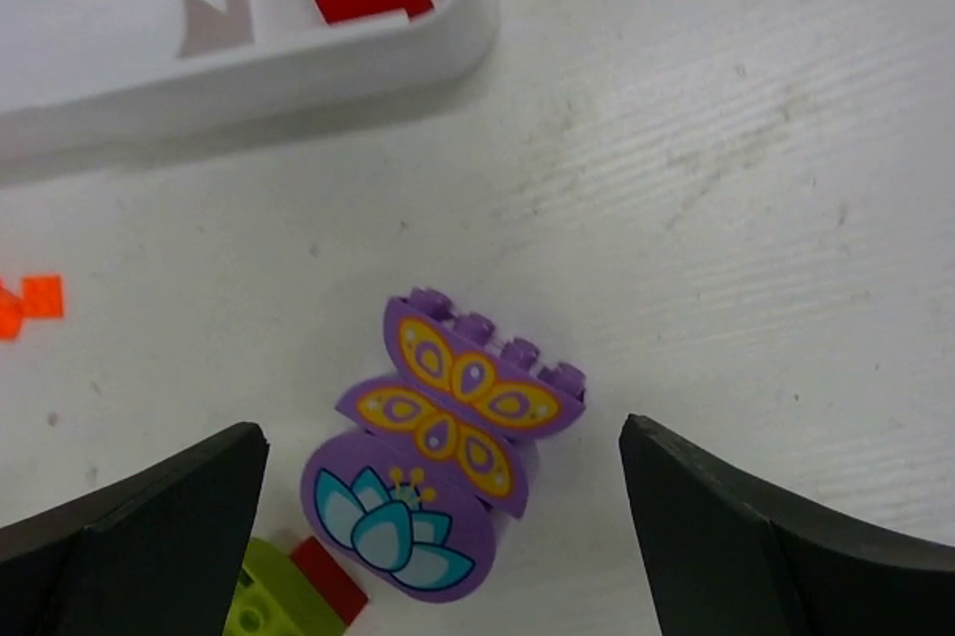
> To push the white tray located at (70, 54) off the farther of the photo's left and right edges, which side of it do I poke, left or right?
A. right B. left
B
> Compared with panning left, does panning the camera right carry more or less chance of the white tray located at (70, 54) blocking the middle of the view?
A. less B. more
A
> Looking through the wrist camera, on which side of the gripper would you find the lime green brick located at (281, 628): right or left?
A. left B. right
A
